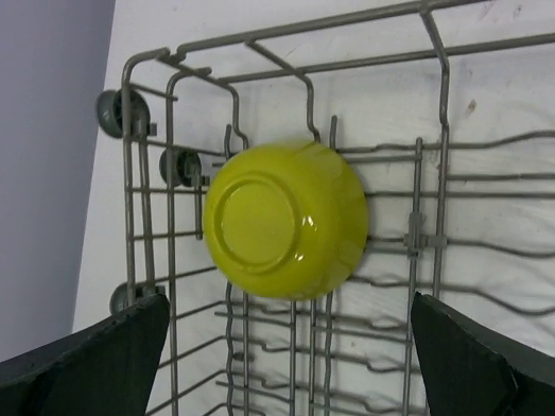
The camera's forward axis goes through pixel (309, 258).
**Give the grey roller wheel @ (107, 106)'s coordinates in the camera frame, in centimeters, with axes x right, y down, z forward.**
(-11.7, -8.8, 23.8)

